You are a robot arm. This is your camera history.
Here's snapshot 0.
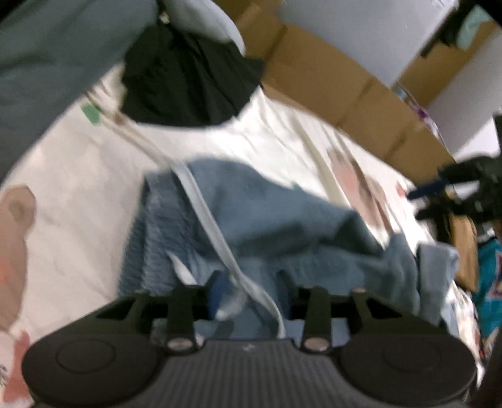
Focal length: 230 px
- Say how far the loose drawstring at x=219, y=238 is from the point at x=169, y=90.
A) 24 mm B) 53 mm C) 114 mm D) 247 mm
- D
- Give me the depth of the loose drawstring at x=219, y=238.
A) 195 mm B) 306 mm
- A
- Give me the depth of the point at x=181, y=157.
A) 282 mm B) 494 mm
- A
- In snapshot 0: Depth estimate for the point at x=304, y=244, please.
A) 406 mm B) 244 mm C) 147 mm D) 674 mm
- B
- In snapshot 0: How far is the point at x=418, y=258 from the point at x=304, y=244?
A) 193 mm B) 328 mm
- B
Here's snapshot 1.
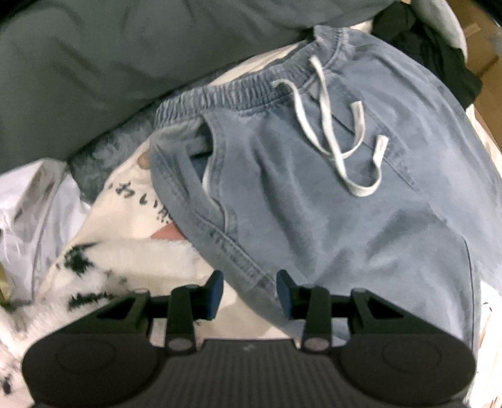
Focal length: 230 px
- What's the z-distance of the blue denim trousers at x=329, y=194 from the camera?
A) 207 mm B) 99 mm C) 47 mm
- A
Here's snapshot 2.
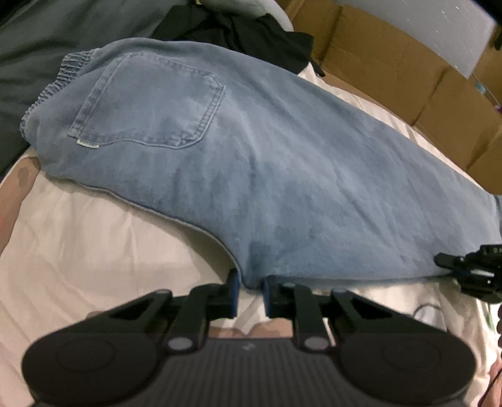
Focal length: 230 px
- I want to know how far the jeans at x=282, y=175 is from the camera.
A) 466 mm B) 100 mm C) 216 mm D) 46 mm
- C
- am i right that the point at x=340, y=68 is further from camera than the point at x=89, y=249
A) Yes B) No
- A
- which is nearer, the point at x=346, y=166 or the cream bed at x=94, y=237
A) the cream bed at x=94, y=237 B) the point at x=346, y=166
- A
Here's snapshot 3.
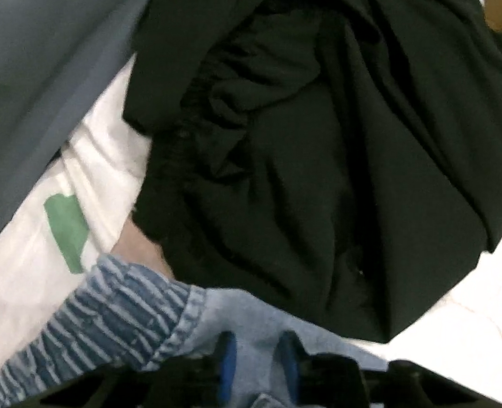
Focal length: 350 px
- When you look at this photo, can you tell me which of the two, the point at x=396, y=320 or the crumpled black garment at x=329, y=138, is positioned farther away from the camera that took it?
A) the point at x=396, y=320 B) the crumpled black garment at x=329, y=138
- B
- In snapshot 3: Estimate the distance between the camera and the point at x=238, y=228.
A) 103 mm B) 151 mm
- B
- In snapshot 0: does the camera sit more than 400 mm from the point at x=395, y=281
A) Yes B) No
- B
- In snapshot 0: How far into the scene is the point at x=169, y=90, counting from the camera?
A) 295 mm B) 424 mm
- A
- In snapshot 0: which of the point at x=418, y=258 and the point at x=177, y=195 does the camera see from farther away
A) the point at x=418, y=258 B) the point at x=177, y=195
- A
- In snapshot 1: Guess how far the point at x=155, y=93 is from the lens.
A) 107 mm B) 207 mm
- B
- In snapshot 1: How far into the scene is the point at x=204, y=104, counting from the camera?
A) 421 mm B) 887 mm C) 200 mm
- C
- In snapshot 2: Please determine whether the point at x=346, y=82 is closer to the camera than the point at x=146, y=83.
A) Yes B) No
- B
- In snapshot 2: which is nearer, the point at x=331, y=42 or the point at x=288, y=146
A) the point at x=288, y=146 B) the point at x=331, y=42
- A
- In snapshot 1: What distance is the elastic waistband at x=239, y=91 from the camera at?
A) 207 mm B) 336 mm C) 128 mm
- A
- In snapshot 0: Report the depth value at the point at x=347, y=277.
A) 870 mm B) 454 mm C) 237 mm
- C
